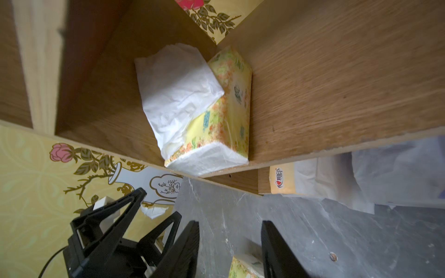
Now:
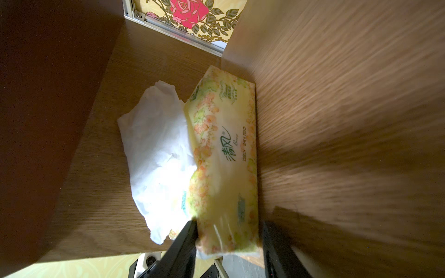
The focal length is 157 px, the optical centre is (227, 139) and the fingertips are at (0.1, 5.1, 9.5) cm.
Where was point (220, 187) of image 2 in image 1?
[233, 113]
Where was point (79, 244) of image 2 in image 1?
[93, 135]
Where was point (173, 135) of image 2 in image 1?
[196, 79]
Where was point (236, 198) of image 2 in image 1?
[240, 125]
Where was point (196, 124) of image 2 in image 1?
[219, 74]
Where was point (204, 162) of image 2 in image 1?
[225, 95]
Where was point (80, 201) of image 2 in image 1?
[98, 102]
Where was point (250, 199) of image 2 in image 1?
[246, 130]
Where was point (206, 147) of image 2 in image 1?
[227, 88]
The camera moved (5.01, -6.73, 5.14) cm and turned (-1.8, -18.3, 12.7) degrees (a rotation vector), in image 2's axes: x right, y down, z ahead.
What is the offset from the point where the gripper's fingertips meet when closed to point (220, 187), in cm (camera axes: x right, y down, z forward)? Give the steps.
Same point in image 1: (233, 113)
Lens distortion: small
Corrected for the turn = (233, 113) rotated by (1.8, 18.3, -12.7) degrees = (278, 100)
Shift in y = 100 - 187 = -87 px
Pixels from centre = 100 - 139 = -39 px
Depth = (focal length * move down - pixels from centre * move ahead) / shift = (157 * (-6.73) - (-39) * 5.14) / (-87) = (-1056.61 - (-200.46)) / (-87) = -856.15 / (-87) = 9.8 cm
Right of the camera: about -0.4 cm
Down from the camera: about 2.8 cm
Offset = (right, down, depth) - fingertips = (-0.4, 2.8, 9.8) - (0.1, 5.1, 9.5) = (-0.5, -2.3, 0.3) cm
Would closing now pinch that exact spot? no
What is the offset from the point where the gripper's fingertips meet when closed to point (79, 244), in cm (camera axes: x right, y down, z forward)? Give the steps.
Same point in image 1: (93, 135)
Lens distortion: small
Corrected for the turn = (93, 135) rotated by (1.8, 18.3, -12.7) degrees = (164, 151)
Shift in y = 151 - 244 = -93 px
Pixels from centre = 151 - 139 = 12 px
Depth = (focal length * move down - pixels from centre * move ahead) / shift = (157 * (-6.73) - 12 * 5.14) / (-93) = (-1056.61 - 61.68) / (-93) = -1118.29 / (-93) = 12.0 cm
Right of the camera: about -11.4 cm
Down from the camera: about 7.5 cm
Offset = (right, down, depth) - fingertips = (-11.4, 7.5, 12.0) - (0.1, 5.1, 9.5) = (-11.5, 2.4, 2.5) cm
Would closing now pinch that exact spot? no
